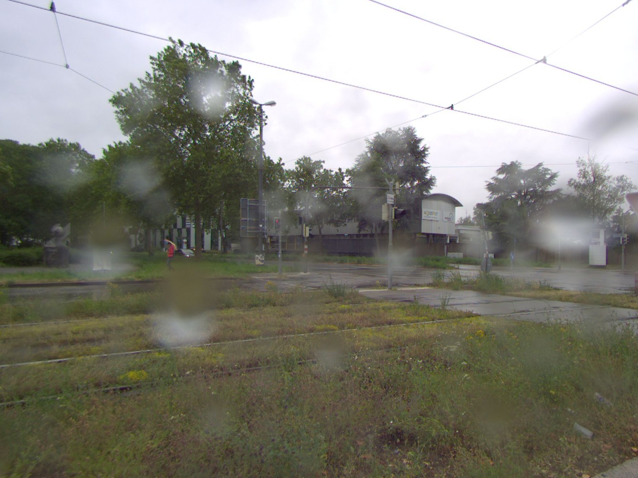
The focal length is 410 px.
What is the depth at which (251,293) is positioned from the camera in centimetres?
1083

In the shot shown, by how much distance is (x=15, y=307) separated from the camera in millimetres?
8260

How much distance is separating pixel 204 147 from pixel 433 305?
93.0ft

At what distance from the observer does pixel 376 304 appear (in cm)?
934

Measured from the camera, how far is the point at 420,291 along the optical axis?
12.9 metres

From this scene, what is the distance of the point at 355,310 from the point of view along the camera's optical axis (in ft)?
28.2

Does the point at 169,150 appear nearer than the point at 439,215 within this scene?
Yes

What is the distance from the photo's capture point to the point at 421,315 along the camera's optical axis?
27.7 feet

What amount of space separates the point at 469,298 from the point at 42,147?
242ft

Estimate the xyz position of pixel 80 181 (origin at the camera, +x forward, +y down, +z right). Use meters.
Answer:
(51.80, -6.82, -29.28)

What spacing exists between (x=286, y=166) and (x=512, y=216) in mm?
31168

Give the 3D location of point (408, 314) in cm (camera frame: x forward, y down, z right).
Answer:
(845, 153, 190)

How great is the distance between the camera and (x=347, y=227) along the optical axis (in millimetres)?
69130

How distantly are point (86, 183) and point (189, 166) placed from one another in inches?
907

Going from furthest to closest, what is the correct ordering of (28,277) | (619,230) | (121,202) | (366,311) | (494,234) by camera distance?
(494,234) → (121,202) → (28,277) → (366,311) → (619,230)

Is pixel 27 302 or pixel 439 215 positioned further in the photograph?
pixel 439 215

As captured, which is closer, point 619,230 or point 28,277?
point 619,230

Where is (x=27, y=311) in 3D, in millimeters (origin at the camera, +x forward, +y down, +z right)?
(8262, 1365, -5677)

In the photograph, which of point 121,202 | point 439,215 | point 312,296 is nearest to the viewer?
point 312,296

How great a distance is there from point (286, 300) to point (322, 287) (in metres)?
1.26

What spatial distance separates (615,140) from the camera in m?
4.47

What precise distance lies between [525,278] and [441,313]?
8.26 m

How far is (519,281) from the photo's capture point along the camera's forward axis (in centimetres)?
1490
